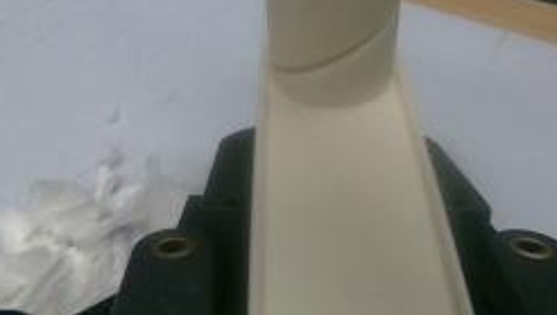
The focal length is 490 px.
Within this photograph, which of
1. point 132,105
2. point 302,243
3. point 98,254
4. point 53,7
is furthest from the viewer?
point 53,7

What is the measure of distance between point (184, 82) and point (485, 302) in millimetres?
190

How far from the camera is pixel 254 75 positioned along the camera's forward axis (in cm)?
24.1

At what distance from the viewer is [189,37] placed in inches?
10.38

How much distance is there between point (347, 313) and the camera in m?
0.068

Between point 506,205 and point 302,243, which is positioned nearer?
point 302,243

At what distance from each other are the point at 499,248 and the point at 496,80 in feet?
0.651

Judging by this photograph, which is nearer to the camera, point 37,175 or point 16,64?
point 37,175

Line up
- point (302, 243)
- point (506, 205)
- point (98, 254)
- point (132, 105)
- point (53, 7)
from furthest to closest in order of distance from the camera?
point (53, 7) → point (132, 105) → point (506, 205) → point (98, 254) → point (302, 243)

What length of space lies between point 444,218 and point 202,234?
0.038m

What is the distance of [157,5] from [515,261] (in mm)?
264

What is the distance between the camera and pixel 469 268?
75mm

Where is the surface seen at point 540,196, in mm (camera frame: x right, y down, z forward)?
(103, 15, 191)

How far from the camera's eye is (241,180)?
0.298 ft

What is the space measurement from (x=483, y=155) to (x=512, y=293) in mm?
155

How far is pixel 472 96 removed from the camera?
0.236m

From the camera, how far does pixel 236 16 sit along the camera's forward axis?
11.07 inches

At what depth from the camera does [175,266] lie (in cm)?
6.9

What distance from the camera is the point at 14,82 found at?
23.0 cm

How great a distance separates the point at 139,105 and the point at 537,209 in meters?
0.171

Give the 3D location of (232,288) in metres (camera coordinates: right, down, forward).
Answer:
(-0.007, 0.020, 0.077)

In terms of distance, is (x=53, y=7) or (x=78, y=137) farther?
(x=53, y=7)

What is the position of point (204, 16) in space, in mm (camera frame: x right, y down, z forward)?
(-42, -80, 280)
